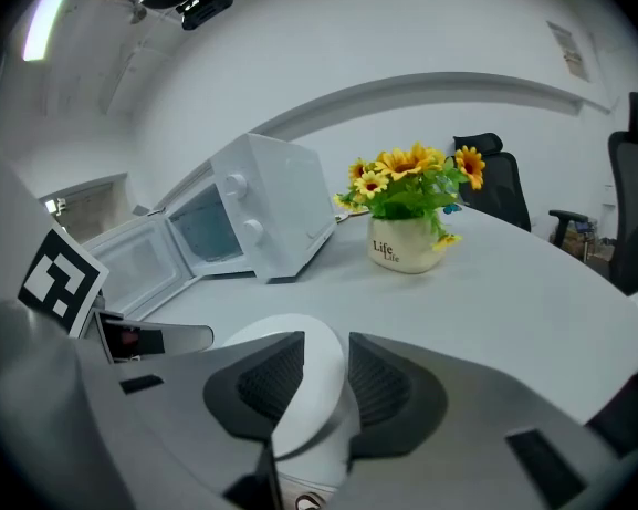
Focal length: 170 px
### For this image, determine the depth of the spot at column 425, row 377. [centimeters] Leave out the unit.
5.0

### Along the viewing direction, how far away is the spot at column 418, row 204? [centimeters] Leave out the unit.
17.3

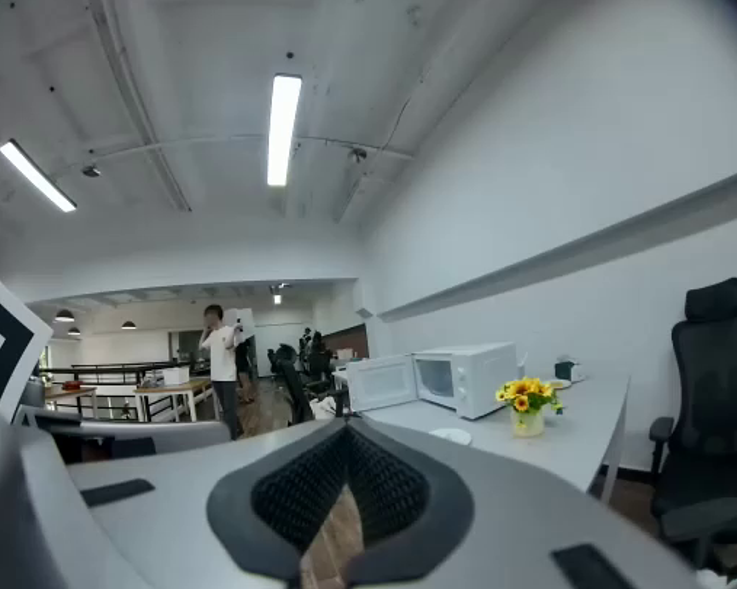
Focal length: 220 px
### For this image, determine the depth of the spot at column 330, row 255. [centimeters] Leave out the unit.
346.8

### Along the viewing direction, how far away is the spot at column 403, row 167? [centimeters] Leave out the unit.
255.2

